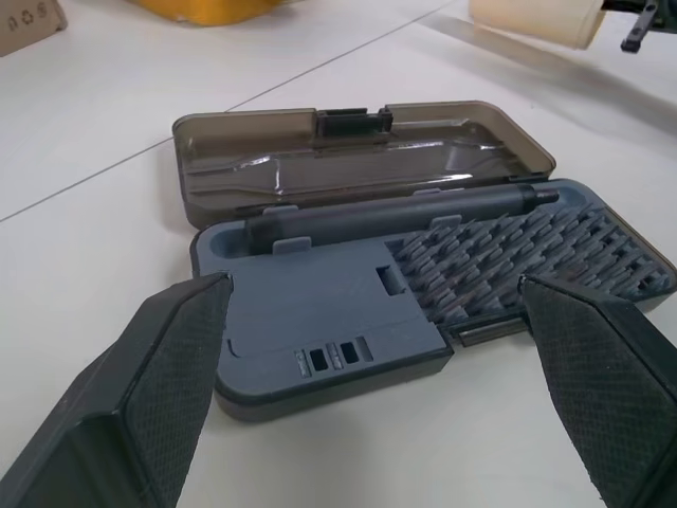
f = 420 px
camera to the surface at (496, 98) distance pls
I'd say 0.318 m.

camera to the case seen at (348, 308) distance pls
I'd say 0.150 m.

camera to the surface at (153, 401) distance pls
I'd say 0.062 m.

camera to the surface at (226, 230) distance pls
I'd say 0.166 m.

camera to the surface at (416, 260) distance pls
I'd say 0.168 m.

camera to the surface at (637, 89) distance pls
I'd say 0.365 m.

